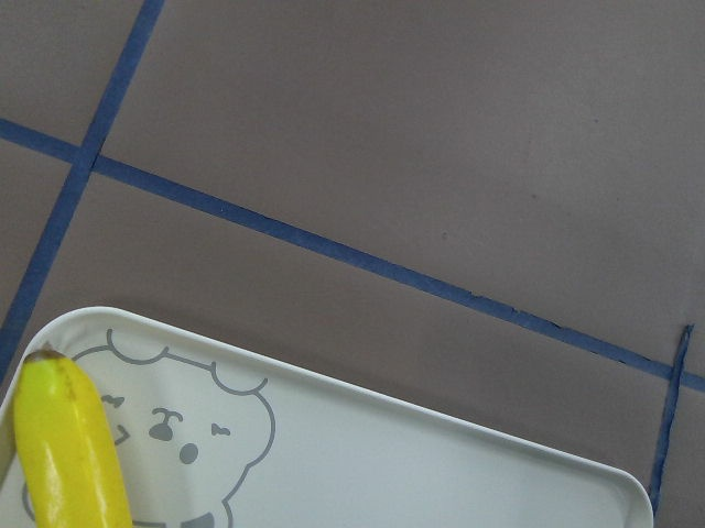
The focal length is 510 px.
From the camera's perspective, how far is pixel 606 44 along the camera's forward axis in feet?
1.203

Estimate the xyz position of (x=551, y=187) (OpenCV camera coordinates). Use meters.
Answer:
(0.132, -0.053, 0.341)

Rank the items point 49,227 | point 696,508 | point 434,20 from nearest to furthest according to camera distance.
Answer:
point 49,227
point 434,20
point 696,508

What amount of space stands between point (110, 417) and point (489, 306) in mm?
222

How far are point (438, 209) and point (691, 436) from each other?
0.242 metres

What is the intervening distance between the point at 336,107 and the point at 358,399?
0.562ft

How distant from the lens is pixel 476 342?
31.6cm

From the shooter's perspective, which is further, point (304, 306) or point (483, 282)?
point (483, 282)

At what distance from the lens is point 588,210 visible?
0.348 metres

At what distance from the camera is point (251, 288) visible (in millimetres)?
281

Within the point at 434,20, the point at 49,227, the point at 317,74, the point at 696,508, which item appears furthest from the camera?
the point at 696,508

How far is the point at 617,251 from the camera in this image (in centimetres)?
35.2

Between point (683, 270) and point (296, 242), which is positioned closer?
point (296, 242)

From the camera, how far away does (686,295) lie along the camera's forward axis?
0.365 m

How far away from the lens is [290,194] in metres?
0.292

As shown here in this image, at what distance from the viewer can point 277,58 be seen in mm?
297

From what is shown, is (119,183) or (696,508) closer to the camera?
(119,183)

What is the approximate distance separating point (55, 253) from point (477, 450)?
0.840 ft

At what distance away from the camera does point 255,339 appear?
279mm

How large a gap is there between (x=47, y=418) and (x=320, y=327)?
0.446 ft

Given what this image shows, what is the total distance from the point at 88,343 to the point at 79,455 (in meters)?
0.057

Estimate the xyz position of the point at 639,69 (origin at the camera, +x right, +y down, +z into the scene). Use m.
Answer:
(0.209, -0.144, 0.373)

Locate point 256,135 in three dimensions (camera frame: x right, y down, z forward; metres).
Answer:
(-0.055, -0.074, 0.290)
